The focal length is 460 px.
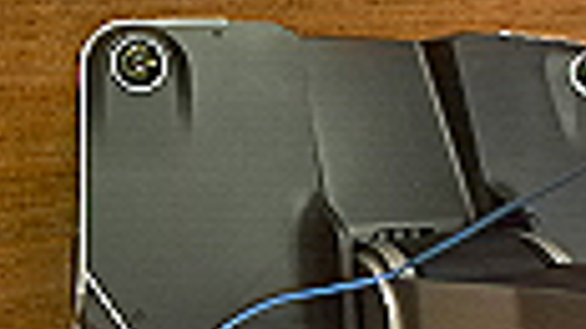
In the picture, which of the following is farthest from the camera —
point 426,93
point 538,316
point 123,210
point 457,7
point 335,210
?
point 457,7

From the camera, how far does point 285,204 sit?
1.462 ft

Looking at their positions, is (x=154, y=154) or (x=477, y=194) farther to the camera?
(x=477, y=194)

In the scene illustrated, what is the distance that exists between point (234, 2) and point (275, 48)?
13.66 inches

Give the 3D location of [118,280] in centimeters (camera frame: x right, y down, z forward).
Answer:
(-15.4, 10.3, 38.9)

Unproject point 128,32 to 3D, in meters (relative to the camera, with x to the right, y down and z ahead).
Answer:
(-0.164, -0.131, 0.444)

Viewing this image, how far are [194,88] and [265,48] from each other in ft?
0.294

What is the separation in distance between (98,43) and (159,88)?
7.5cm

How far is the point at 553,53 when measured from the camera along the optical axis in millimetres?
625

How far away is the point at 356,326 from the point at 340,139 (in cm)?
21.1

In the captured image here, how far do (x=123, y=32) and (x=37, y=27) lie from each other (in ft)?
1.058

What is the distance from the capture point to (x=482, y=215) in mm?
533

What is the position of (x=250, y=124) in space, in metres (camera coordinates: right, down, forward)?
(-0.044, -0.041, 0.461)

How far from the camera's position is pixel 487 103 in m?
0.570

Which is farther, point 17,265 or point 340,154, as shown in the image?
point 17,265

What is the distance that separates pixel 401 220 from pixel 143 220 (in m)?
0.276

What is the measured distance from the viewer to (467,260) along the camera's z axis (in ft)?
1.244

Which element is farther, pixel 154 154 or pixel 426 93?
pixel 426 93

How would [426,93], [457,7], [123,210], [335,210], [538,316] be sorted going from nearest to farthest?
[538,316]
[123,210]
[335,210]
[426,93]
[457,7]

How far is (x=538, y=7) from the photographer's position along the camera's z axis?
0.926m

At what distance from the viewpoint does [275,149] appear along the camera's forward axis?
46.0 centimetres

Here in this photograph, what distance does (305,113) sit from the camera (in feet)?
1.572

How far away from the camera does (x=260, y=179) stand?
1.468ft
